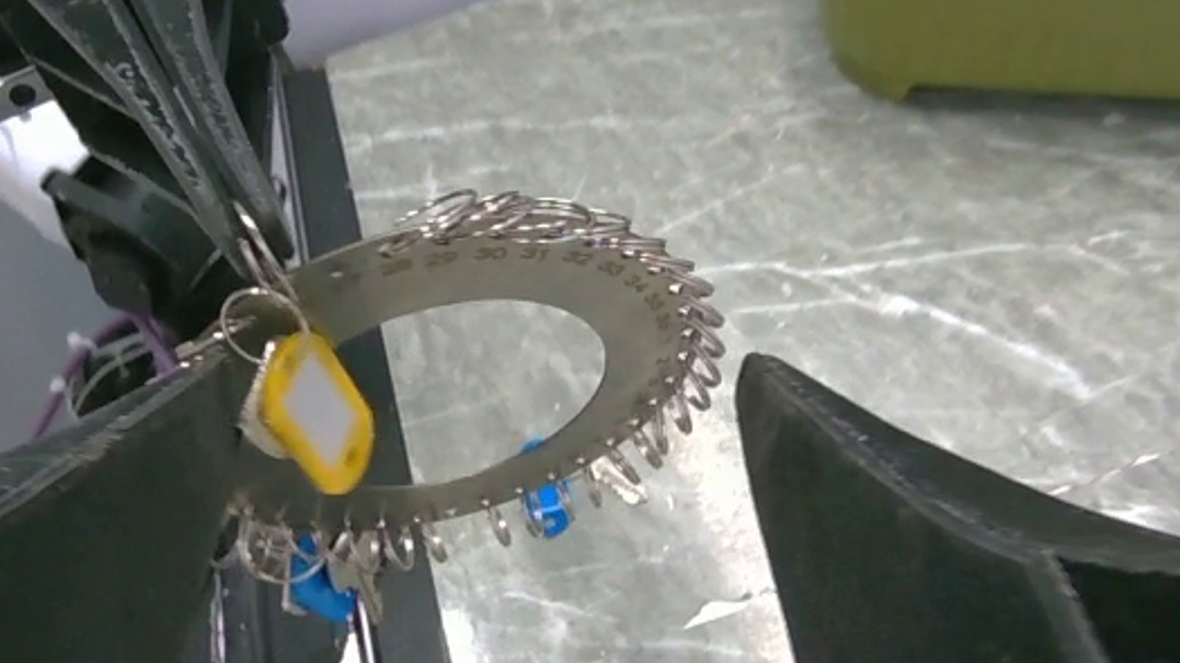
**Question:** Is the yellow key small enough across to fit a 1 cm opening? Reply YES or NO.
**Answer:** NO

